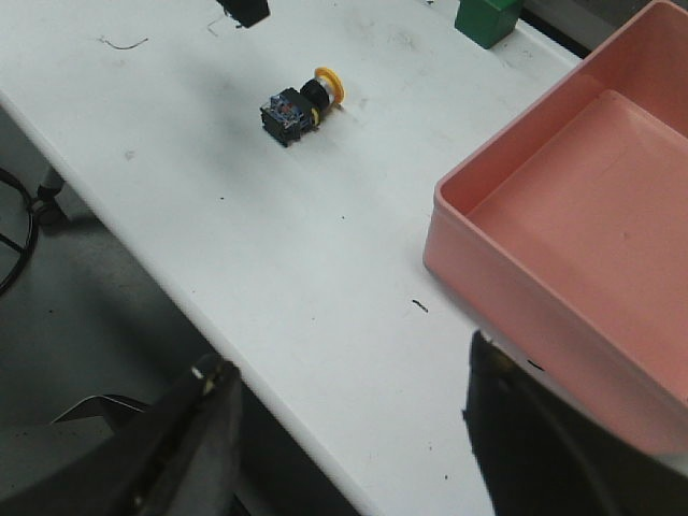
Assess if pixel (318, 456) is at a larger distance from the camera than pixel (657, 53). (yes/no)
no
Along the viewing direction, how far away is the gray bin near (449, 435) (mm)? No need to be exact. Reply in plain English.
I can't see the gray bin here.
